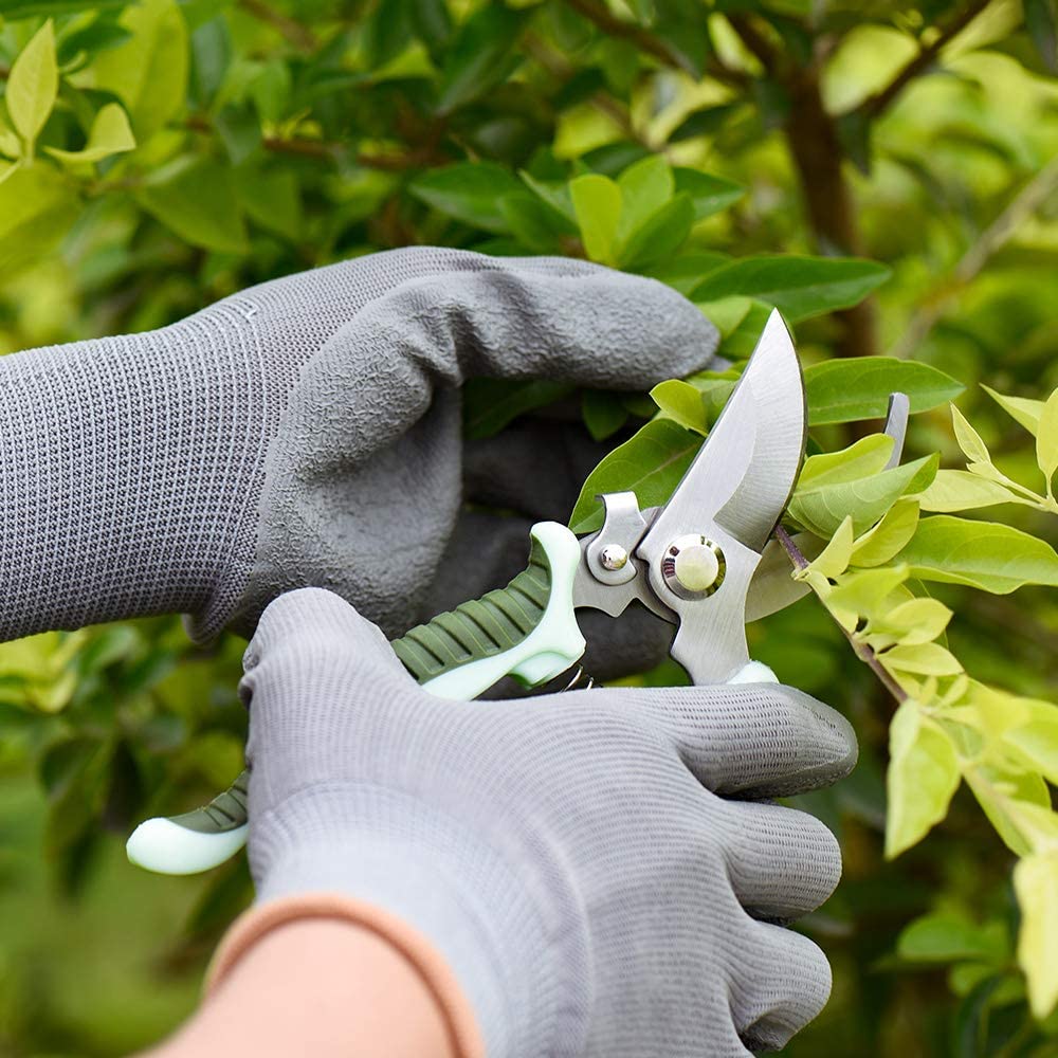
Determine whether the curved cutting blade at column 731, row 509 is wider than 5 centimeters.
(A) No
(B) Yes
(A) No
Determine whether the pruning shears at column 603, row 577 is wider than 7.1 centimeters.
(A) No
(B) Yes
(A) No
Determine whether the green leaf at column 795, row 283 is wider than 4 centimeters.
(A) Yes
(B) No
(B) No
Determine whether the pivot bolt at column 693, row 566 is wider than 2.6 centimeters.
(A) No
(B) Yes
(A) No
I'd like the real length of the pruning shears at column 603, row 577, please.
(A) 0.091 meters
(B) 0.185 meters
(B) 0.185 meters
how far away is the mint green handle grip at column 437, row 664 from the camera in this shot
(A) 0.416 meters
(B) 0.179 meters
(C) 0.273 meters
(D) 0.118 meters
(A) 0.416 meters
